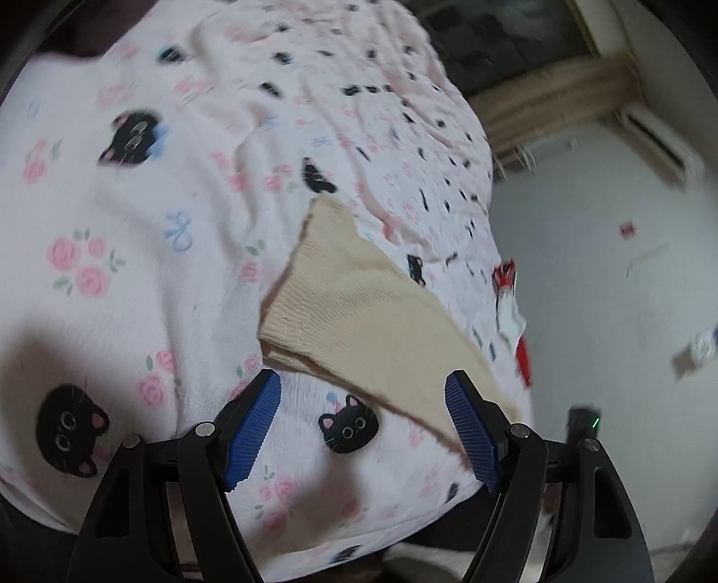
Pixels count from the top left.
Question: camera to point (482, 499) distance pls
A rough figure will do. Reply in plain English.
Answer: Depth: 36 cm.

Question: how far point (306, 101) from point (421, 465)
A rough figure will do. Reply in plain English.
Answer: They're about 33 cm apart.

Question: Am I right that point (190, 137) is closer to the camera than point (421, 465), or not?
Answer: yes

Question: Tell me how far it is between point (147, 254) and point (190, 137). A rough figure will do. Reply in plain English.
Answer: Roughly 6 cm.

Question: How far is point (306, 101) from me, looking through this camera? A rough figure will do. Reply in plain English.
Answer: Estimated at 22 cm.

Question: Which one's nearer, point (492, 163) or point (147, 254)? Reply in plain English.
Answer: It's point (147, 254).

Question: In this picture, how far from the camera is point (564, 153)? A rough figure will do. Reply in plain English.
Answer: It's roughly 148 cm from the lens.

